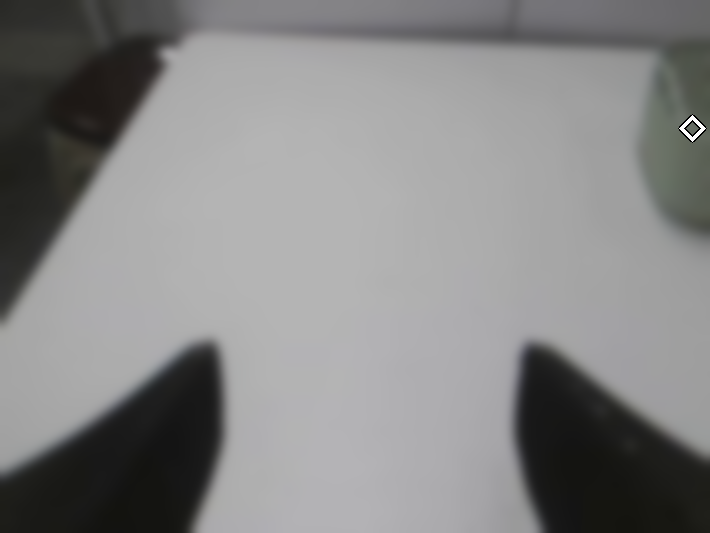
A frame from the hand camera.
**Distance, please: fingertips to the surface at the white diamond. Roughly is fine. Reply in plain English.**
About 39 cm.

